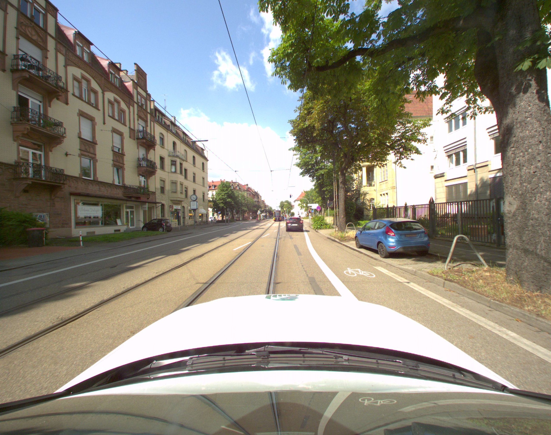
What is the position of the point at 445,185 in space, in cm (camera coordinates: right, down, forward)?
(1465, -272, 1821)

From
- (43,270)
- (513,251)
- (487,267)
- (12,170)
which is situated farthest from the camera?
(12,170)

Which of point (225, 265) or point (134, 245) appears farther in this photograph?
point (134, 245)

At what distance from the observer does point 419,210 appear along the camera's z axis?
514 inches

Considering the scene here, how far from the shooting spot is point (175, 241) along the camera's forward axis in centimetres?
1443

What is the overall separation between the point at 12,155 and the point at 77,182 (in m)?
4.37

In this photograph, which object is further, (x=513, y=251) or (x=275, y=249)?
(x=275, y=249)

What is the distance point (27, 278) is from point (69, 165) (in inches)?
637

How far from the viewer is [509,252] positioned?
382cm

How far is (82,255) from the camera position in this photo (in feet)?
32.1

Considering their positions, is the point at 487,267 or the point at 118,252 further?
the point at 118,252

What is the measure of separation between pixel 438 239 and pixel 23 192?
2614 cm

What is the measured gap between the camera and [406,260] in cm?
714

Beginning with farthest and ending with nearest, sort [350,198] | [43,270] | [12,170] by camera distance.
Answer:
[350,198] → [12,170] → [43,270]

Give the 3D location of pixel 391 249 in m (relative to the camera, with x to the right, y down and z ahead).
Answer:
(4.02, 1.19, 7.43)

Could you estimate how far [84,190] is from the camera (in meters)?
18.2

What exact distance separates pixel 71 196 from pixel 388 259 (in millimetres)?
23451

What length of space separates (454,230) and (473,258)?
4835mm

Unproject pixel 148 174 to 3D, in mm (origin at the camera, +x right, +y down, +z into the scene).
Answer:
(-17130, -5480, 27028)

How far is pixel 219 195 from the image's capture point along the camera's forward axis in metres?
67.4

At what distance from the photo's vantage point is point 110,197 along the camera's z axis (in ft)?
65.7

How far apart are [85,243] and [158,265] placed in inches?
414

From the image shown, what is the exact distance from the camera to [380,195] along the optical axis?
3017 centimetres
